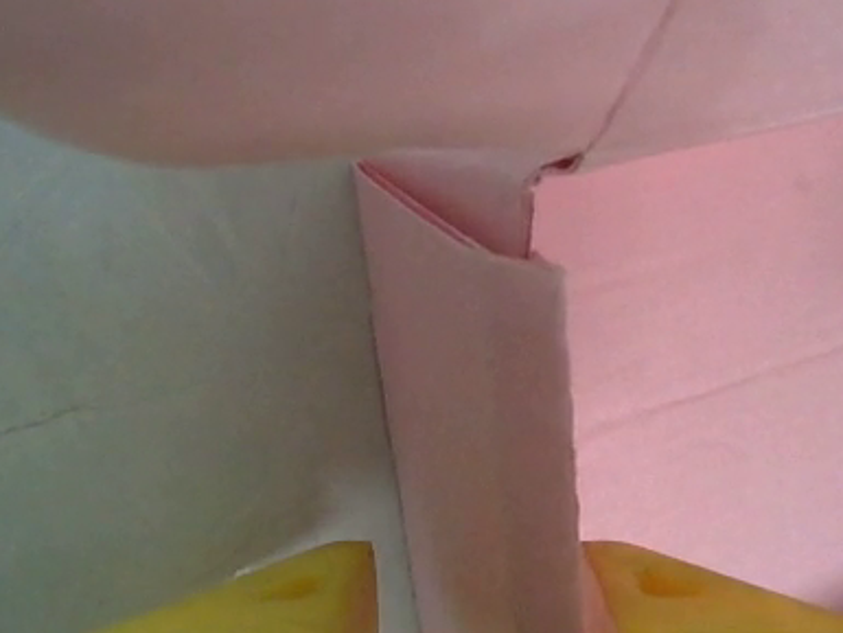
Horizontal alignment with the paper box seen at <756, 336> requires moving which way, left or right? Right
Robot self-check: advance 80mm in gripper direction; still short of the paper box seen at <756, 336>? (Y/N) N
